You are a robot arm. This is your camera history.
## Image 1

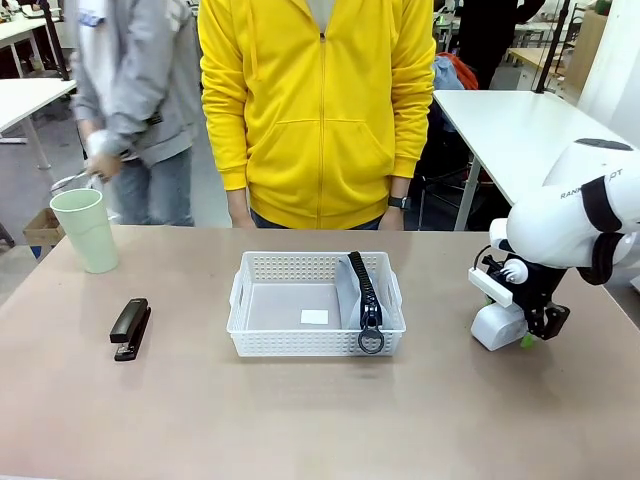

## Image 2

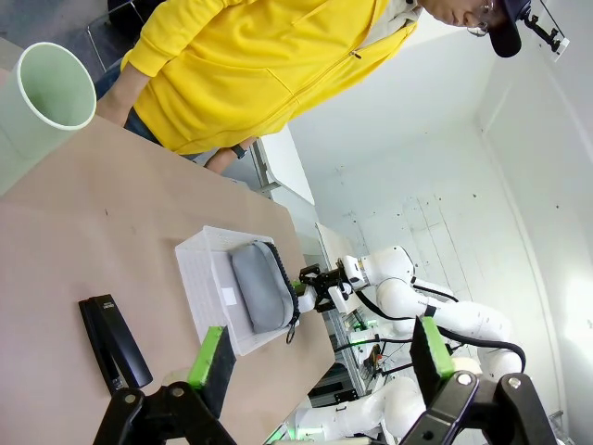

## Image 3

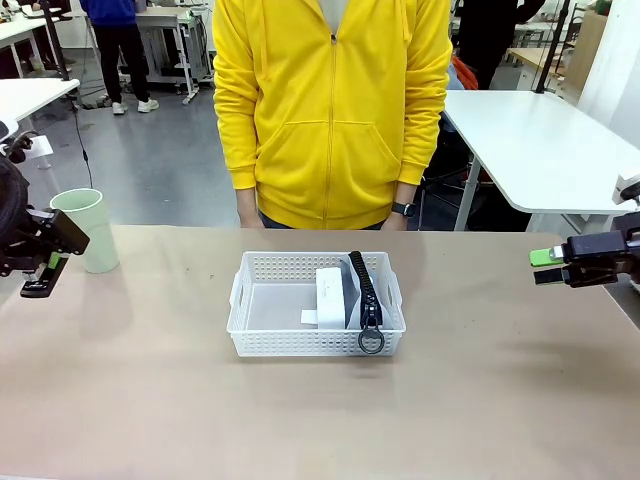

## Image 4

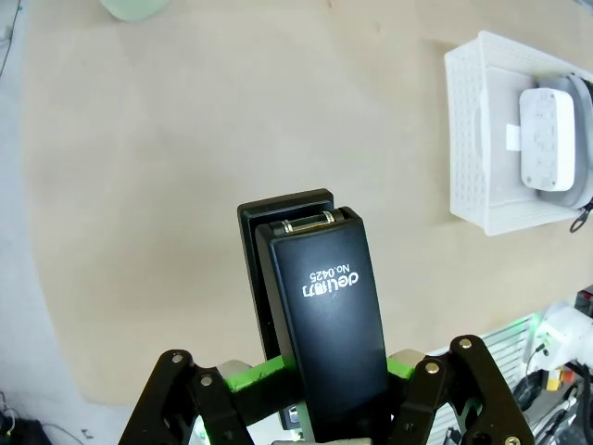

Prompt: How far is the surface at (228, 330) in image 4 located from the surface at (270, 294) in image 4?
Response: 0.27 m

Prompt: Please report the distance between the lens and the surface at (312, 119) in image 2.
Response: 2.89 m

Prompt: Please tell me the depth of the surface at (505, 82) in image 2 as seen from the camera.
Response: 2.55 m

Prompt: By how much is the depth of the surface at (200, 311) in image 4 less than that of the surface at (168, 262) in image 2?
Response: 0.19 m

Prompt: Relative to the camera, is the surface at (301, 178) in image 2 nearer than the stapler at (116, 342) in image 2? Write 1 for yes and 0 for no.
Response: 0

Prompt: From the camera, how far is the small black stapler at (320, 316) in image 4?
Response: 0.09 m

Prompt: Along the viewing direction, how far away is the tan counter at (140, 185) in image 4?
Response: 0.29 m

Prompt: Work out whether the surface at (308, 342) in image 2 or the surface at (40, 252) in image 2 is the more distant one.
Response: the surface at (308, 342) in image 2

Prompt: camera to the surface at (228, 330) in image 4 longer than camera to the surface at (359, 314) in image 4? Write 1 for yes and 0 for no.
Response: 1

